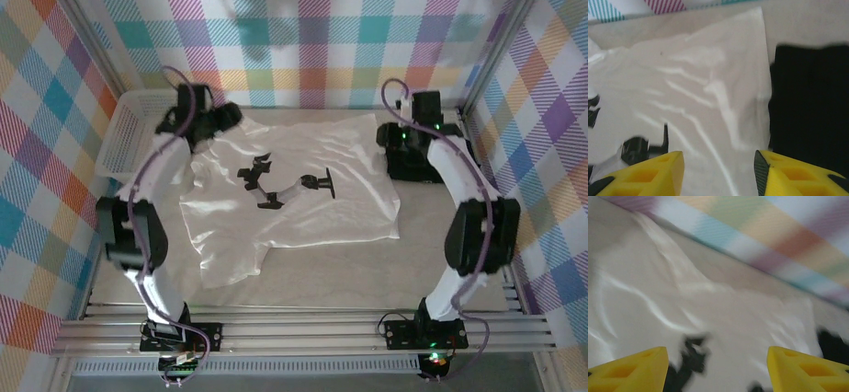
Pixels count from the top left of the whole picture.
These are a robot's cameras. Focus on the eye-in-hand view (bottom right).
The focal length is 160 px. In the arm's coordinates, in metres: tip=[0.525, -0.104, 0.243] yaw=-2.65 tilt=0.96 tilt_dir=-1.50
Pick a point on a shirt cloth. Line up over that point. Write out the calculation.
Shirt cloth: pixel (730, 315)
Where the gripper would land: (651, 358)
Offset right in the image ≈ 0.160 m
Offset up in the image ≈ 0.094 m
Image right, in the arm's axes = (cos(yaw), sin(yaw)) = (cos(-2.65), sin(-2.65)) = (-0.882, -0.472)
Image up, in the arm's axes = (-sin(yaw), cos(yaw)) = (0.472, -0.882)
Move = offset right * image right + offset up * image up = 0.160 * (-0.882, -0.472) + 0.094 * (0.472, -0.882) = (-0.097, -0.158) m
Goal = tip + move = (0.525, -0.104) + (-0.097, -0.158) = (0.428, -0.262) m
Distance to move = sqrt((-0.097)^2 + (-0.158)^2) = 0.185 m
Lined up before the move (within 0.02 m)? 0.185 >= 0.02, so no
